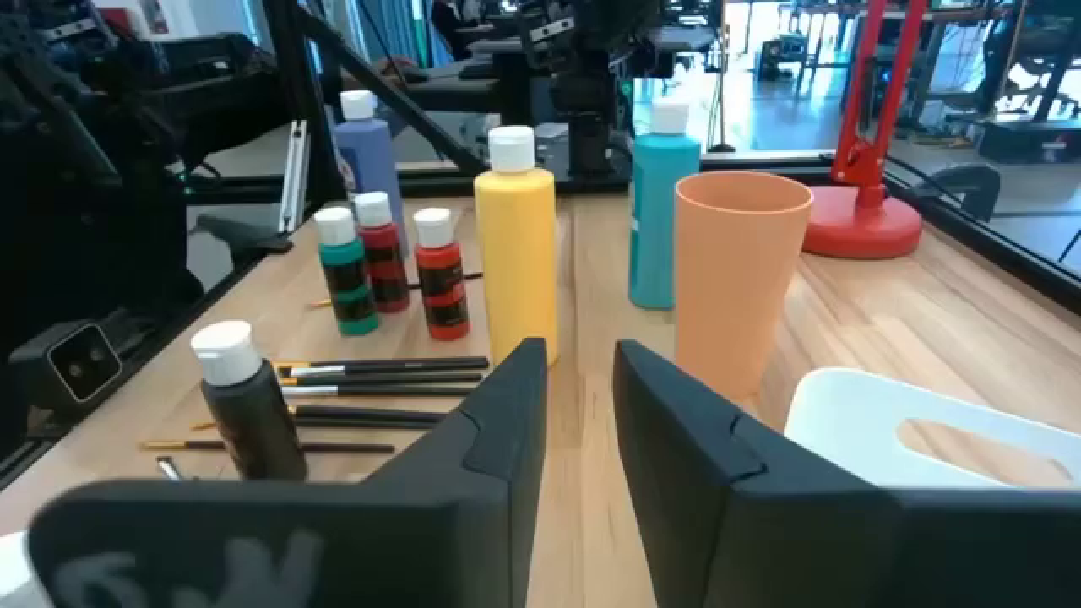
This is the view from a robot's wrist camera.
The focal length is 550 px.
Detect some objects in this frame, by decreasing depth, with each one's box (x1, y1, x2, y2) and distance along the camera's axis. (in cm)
1. red desk lamp: [802, 0, 927, 258]; 54.4 cm
2. purple paint bottle: [334, 90, 409, 255]; 49.6 cm
3. red paint bottle: [353, 193, 410, 312]; 43.8 cm
4. teal paint bottle: [314, 208, 378, 336]; 41.1 cm
5. paintbrush: [274, 356, 490, 378]; 39.8 cm
6. red paint bottle: [414, 208, 470, 341]; 39.6 cm
7. teal paint bottle: [628, 98, 701, 309]; 39.1 cm
8. paintbrush: [193, 405, 446, 431]; 35.5 cm
9. yellow paint bottle: [475, 127, 559, 365]; 32.1 cm
10. orange plastic cup: [674, 171, 812, 399]; 29.2 cm
11. black paint bottle: [191, 321, 307, 480]; 26.4 cm

